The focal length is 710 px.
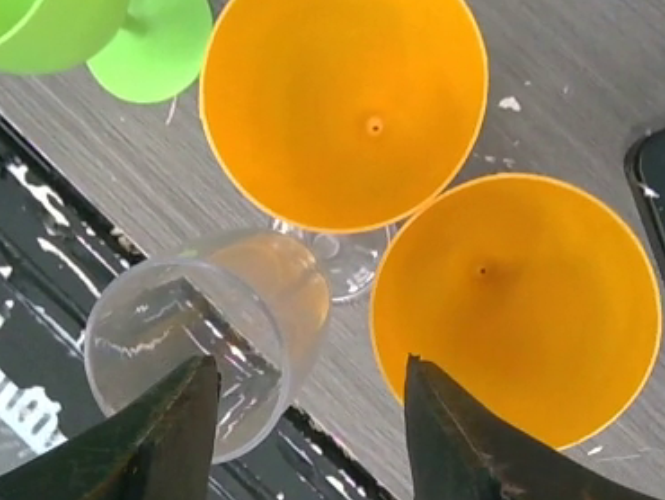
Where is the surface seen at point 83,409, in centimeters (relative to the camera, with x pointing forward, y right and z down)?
(40.5, -14.5, 9.3)

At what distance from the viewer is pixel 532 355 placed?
25.7cm

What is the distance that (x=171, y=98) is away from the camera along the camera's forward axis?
382 mm

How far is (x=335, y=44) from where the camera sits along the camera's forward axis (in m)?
0.250

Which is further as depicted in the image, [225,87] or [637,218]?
[637,218]

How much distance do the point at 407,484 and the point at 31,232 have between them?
25.5 centimetres

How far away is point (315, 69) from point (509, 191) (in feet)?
0.278

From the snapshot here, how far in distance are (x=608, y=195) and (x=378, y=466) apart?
0.187m

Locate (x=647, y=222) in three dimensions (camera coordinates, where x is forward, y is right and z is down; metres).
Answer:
(0.344, 0.152, -0.013)

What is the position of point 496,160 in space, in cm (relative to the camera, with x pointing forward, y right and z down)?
(36.1, 8.3, -4.5)

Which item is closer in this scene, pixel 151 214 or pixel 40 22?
pixel 40 22

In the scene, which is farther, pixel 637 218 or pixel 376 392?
pixel 376 392

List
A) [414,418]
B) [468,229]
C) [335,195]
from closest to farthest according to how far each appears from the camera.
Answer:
[414,418] → [335,195] → [468,229]

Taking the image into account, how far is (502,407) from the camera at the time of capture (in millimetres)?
235

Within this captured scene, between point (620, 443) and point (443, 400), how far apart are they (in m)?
0.295

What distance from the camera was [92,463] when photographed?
86mm

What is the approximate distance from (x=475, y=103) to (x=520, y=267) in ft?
0.333

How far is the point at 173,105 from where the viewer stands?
382 mm

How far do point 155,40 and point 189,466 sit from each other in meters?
0.308

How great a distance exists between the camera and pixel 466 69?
0.216 meters

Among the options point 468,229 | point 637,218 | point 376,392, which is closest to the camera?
point 468,229

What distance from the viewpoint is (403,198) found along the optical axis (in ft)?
0.742

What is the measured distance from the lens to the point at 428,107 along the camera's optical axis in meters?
0.273
